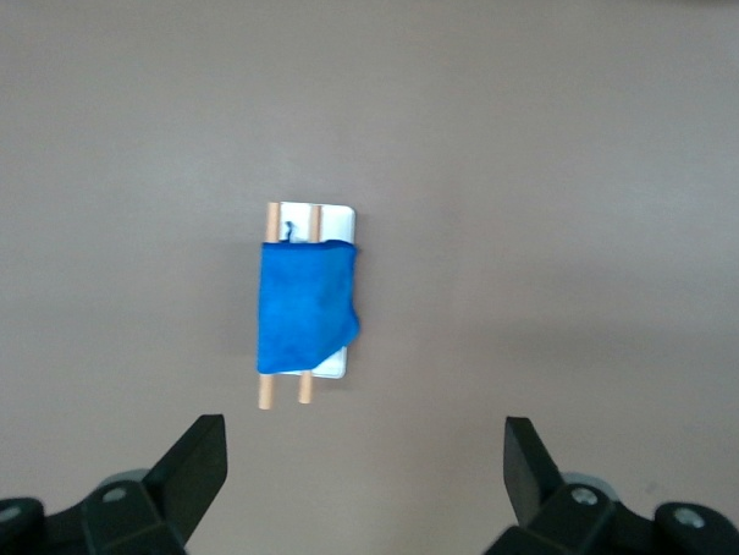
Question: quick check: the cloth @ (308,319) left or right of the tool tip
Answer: left

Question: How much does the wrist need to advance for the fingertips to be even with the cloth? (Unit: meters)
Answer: 0.389 meters more.

